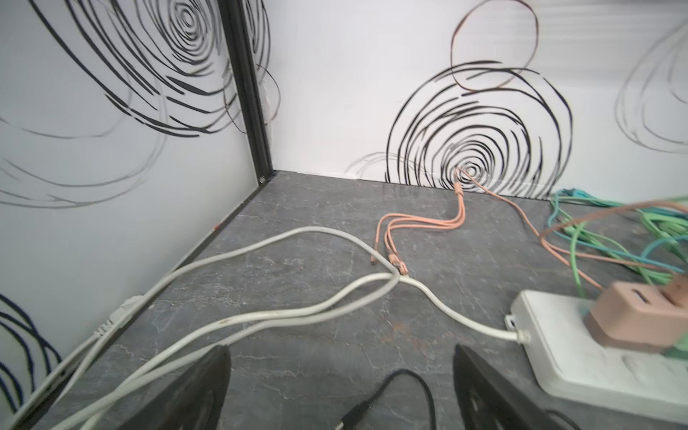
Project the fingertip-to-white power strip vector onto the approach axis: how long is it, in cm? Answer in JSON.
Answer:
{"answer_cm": 5.7}
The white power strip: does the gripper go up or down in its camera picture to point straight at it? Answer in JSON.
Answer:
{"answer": "down"}
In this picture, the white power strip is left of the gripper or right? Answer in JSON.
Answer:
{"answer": "right"}
